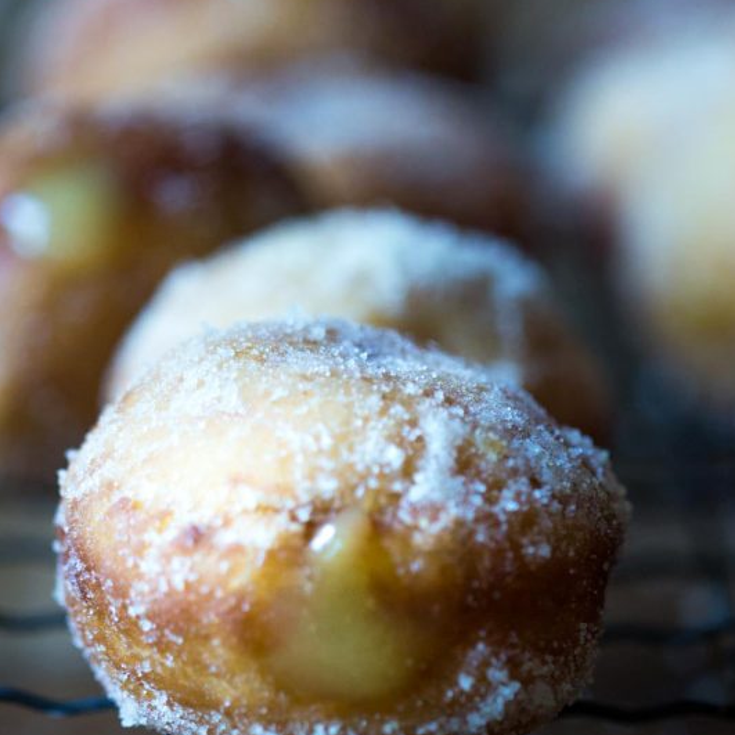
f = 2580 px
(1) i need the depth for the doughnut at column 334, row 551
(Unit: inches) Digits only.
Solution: 10.7
